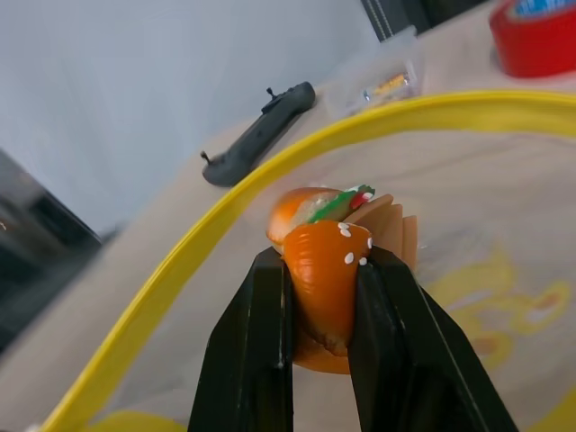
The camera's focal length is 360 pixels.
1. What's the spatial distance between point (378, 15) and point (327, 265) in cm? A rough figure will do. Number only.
73
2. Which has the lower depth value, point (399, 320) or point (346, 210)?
point (399, 320)
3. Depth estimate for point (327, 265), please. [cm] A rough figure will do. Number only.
7
